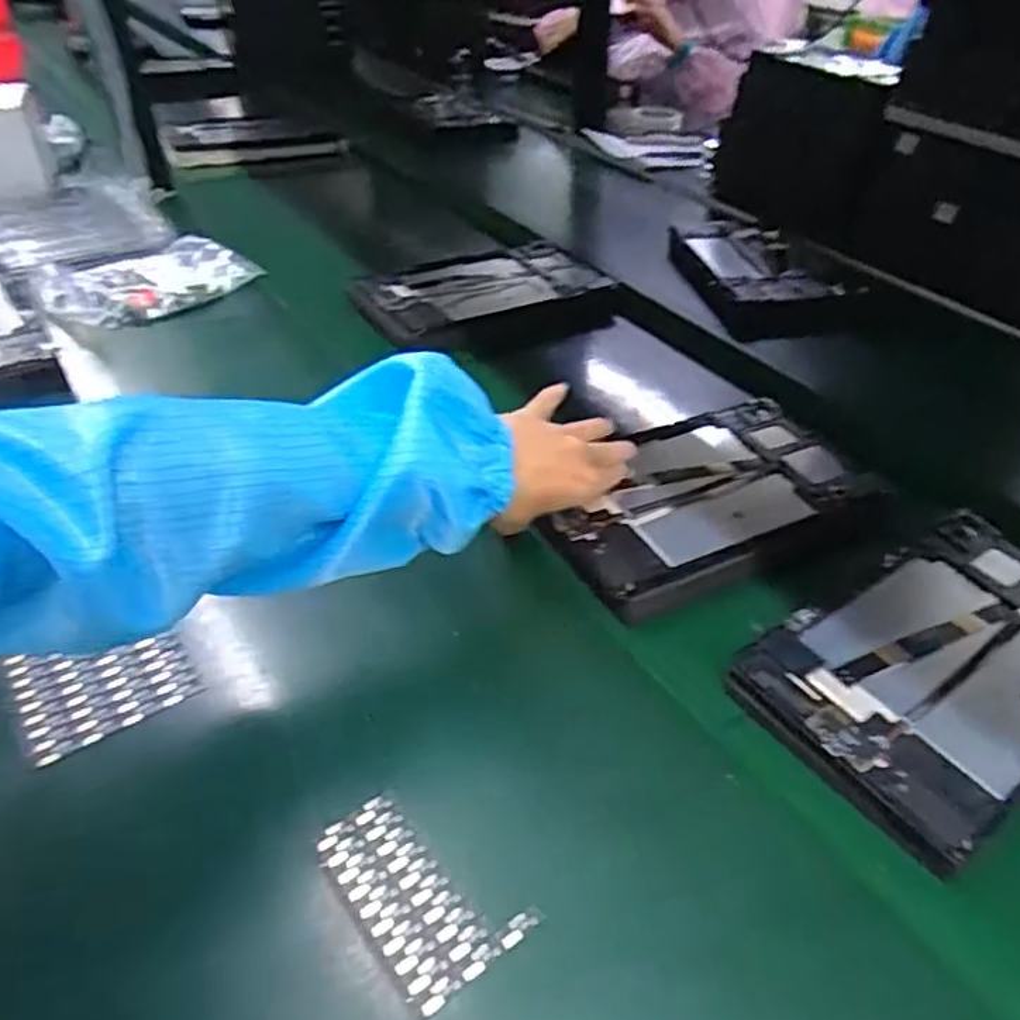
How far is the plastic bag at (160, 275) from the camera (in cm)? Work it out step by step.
Opposite edges: (41, 306), (251, 261)
Actual span ≈ 21.8 cm
Span in pixels = √((251 − 41)² + (306 − 261)²) = 215 px
Focal length ≈ 790 px
Depth = focal length × actual span / span in pixels = 790 × 21.8 / 215 = 80.1 cm
